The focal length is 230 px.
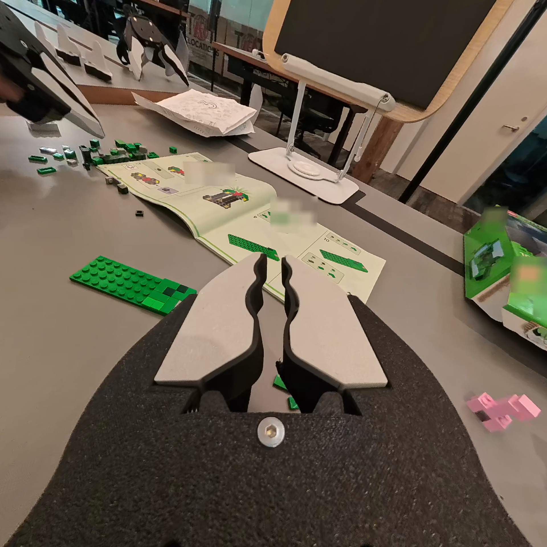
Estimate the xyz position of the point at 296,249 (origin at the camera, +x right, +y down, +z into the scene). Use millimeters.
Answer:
(30, -32, 302)

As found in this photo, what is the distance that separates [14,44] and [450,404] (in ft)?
1.472

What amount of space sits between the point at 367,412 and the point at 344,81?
1.532ft

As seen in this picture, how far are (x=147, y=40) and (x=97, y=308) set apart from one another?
2.409 feet

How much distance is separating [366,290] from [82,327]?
0.277m

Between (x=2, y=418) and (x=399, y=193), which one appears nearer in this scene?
(x=2, y=418)

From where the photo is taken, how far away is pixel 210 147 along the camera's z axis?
46.9cm

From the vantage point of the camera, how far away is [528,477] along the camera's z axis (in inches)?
6.98

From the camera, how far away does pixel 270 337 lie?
0.669 feet

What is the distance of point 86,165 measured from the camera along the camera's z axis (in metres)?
0.303

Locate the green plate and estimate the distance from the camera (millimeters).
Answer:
[130, 284], 200 millimeters

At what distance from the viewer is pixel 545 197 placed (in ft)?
8.586

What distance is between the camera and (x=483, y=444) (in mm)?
186

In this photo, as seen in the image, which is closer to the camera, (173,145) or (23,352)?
(23,352)

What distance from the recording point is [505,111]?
252.9 centimetres

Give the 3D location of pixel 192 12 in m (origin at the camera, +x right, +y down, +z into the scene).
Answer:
(-1.422, -4.576, 4.026)

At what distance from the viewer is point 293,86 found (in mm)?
1751

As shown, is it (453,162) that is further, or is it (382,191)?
(453,162)
